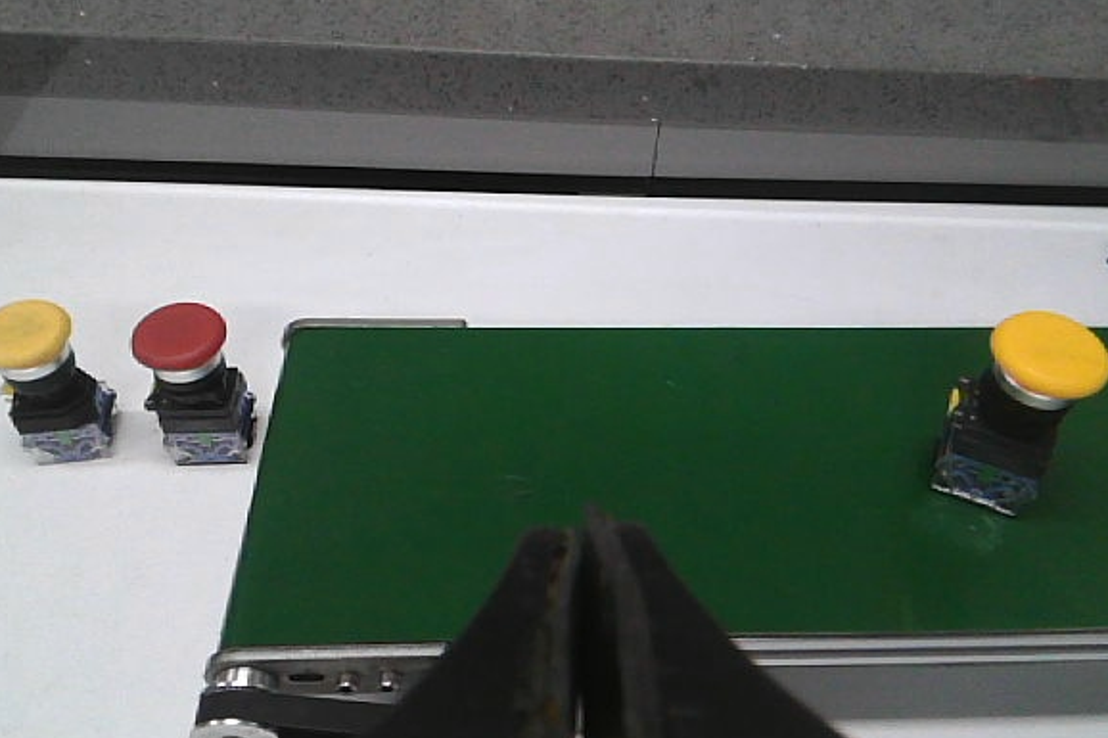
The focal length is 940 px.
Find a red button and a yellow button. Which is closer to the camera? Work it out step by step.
Red button: at (177, 338), depth ~ 39.8 cm
Yellow button: at (1045, 351), depth ~ 33.9 cm
Compare the depths: 33.9 < 39.8
Answer: yellow button
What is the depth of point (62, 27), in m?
0.514
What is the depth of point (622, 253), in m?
0.561
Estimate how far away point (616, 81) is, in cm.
53.6
